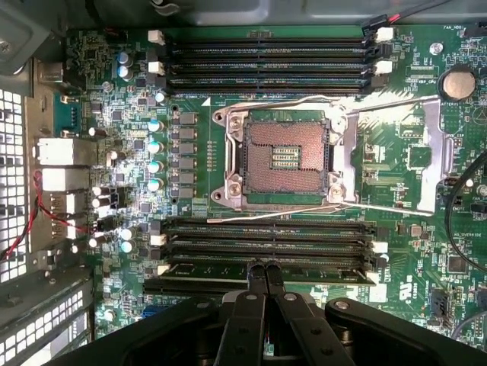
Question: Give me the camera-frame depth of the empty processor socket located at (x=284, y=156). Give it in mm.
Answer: The empty processor socket located at (x=284, y=156) sits 210 millimeters from the camera.

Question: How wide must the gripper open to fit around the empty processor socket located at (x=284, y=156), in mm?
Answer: For the empty processor socket located at (x=284, y=156), the width is 58 millimeters.

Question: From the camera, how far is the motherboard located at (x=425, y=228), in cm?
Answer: The distance between the lens and the motherboard located at (x=425, y=228) is 20.6 centimeters.

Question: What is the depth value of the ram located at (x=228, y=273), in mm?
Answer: The estimated depth of the ram located at (x=228, y=273) from the camera is 199 millimeters.

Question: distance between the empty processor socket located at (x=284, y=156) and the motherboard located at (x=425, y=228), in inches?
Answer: The 3D distance between the empty processor socket located at (x=284, y=156) and the motherboard located at (x=425, y=228) comes to 4.3 inches.

